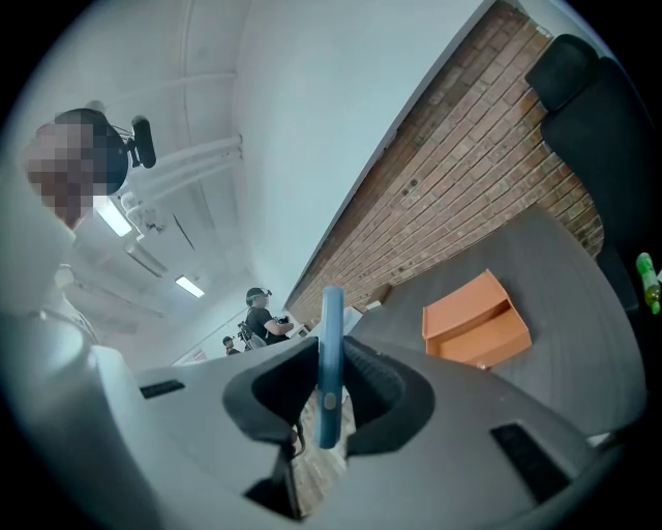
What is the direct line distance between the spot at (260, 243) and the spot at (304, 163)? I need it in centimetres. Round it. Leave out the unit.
172
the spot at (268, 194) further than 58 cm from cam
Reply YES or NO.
YES
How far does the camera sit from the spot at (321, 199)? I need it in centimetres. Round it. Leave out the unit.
100
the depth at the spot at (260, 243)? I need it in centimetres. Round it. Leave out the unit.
231
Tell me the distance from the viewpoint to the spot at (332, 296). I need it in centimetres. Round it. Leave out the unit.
11
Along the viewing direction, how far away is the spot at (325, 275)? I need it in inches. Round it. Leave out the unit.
69
